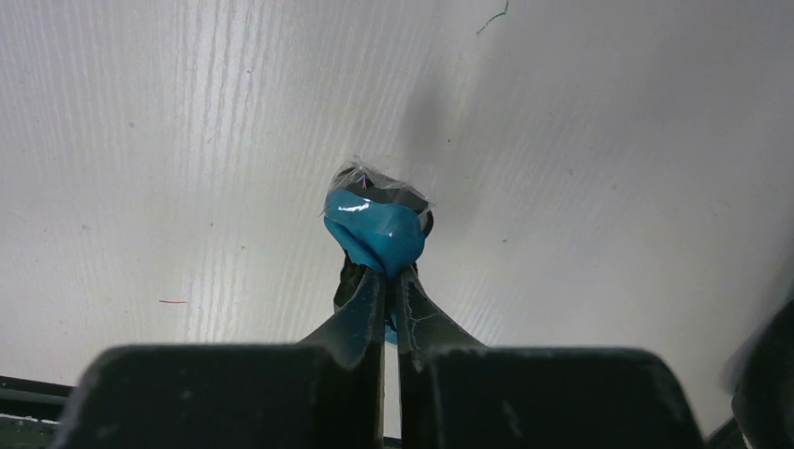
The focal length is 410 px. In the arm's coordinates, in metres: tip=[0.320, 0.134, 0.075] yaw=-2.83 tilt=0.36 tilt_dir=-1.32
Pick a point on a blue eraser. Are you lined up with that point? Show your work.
Blue eraser: pixel (375, 232)
Going straight down, the gripper lands at: (389, 192)
Gap right in the image ≈ -0.005 m
Gap up in the image ≈ 0.024 m (as if seen from straight overhead; perspective puts the point's pixel below the landing spot)
Image right, in the arm's axes = (cos(yaw), sin(yaw)) = (cos(-2.83), sin(-2.83)) = (-0.952, -0.307)
Image up, in the arm's axes = (-sin(yaw), cos(yaw)) = (0.307, -0.952)
Move = gap right × image right + gap up × image up = -0.005 × (-0.952, -0.307) + 0.024 × (0.307, -0.952) = (0.012, -0.021) m
New position = tip + move = (0.320, 0.134) + (0.012, -0.021) = (0.332, 0.113) m
Distance to move = √(0.012² + (-0.021)²) = 0.024 m
Lined up (within 0.02 m)? 0.024 ≥ 0.02, so no
